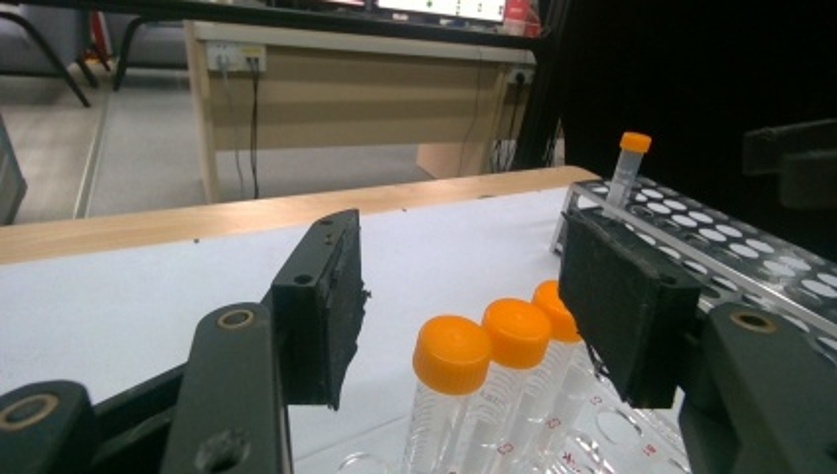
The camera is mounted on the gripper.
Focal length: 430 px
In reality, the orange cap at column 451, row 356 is 19 millimeters wide.
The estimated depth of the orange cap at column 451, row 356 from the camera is 113 millimeters.
